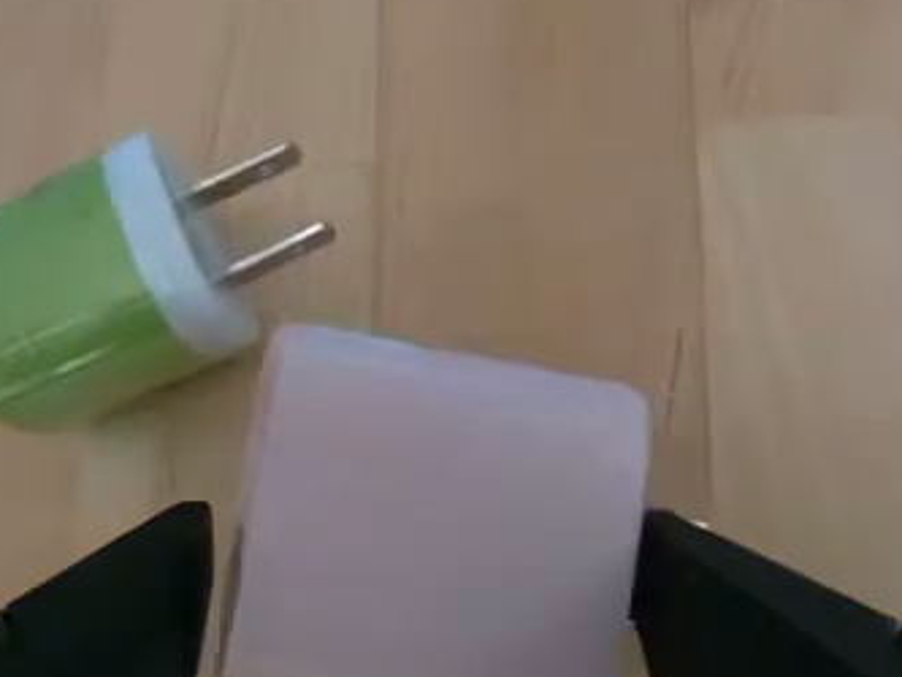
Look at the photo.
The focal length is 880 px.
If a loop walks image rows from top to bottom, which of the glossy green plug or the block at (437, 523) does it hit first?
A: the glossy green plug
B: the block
A
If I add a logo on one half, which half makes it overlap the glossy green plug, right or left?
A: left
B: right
A
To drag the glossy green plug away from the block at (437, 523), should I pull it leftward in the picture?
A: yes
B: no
A
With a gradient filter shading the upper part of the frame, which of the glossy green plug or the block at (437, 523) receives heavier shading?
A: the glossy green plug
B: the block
A
